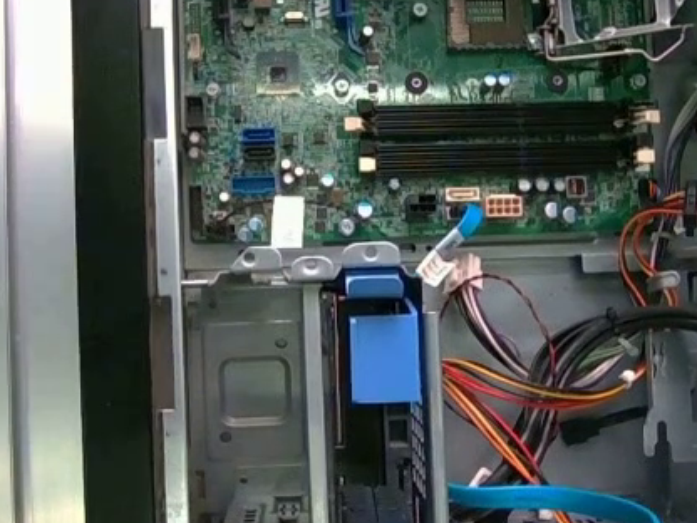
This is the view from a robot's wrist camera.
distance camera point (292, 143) 34.1 cm
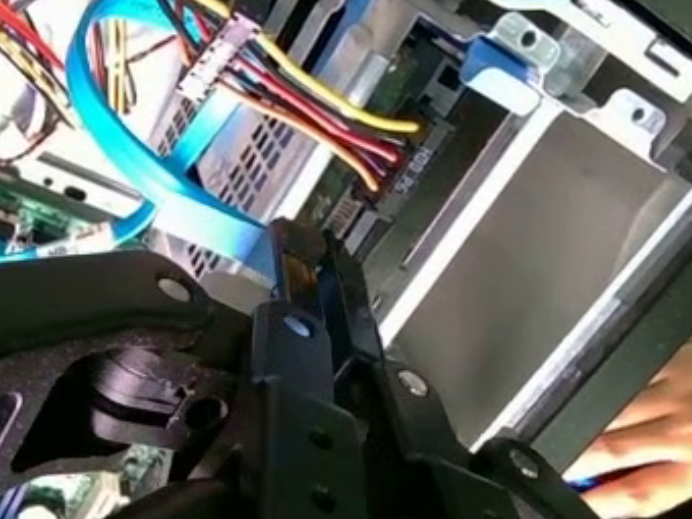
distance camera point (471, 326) 28.1 cm
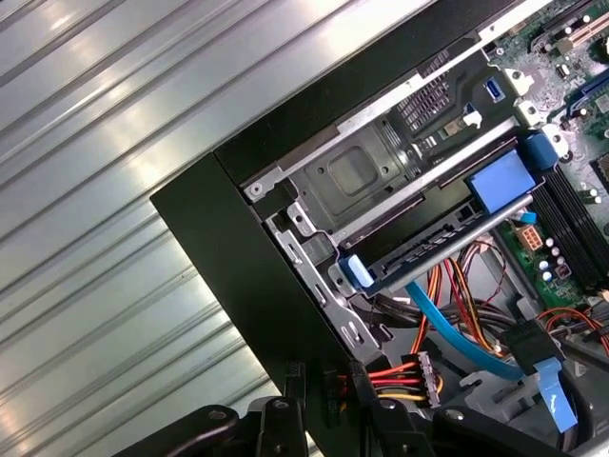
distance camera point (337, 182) 33.8 cm
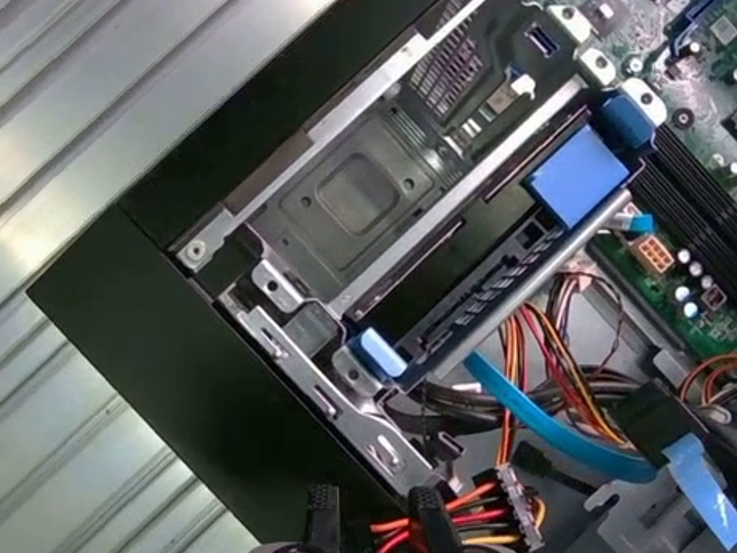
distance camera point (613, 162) 20.0 cm
